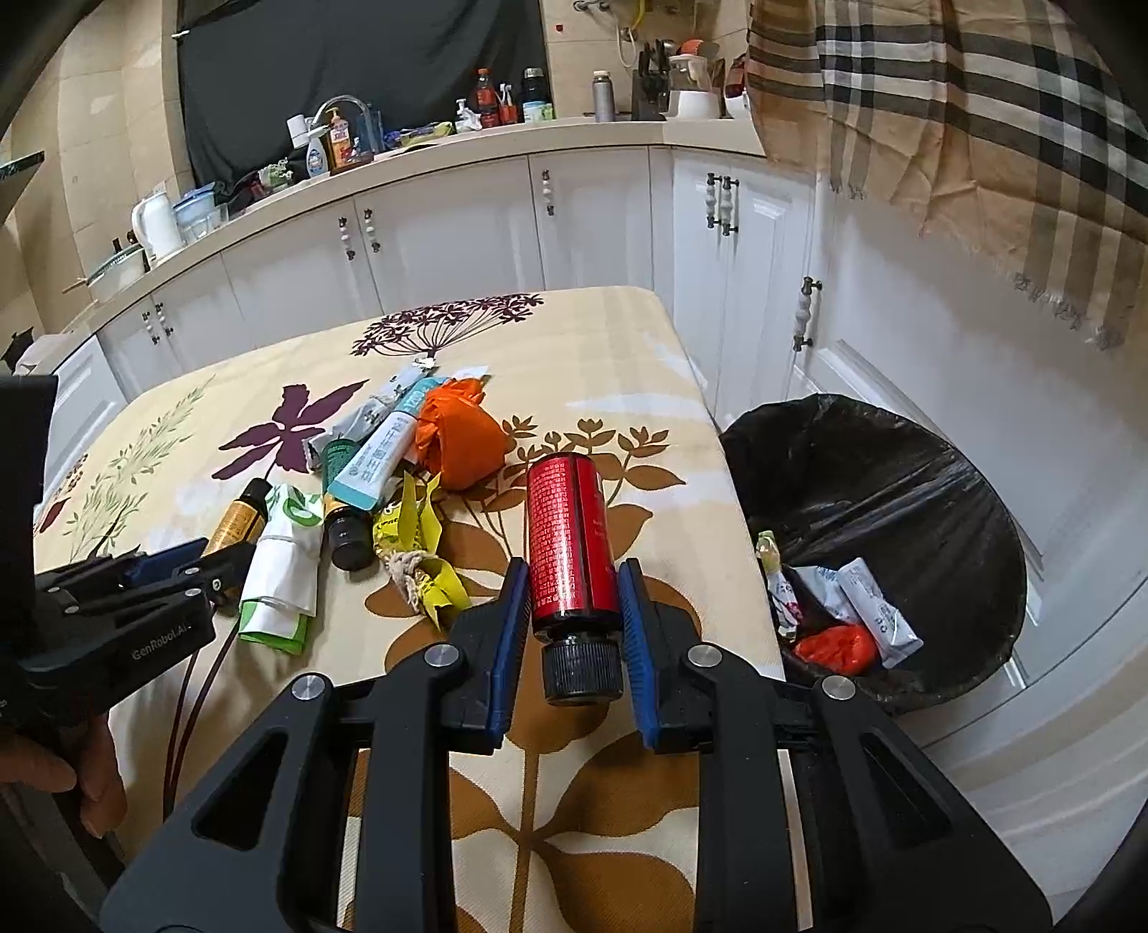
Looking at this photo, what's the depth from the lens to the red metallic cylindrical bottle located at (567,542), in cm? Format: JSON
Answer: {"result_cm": 11.3}
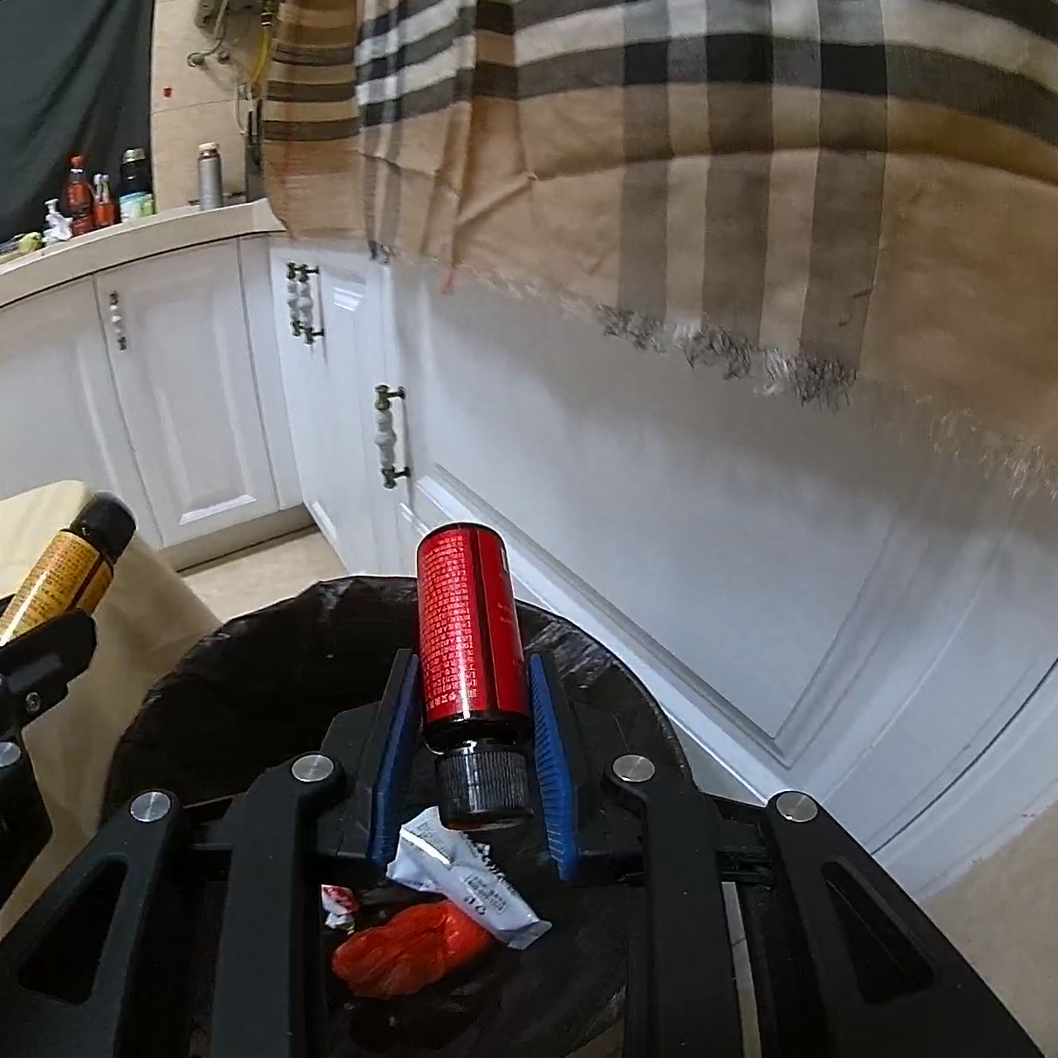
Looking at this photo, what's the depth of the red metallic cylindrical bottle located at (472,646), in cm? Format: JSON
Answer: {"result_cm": 11.1}
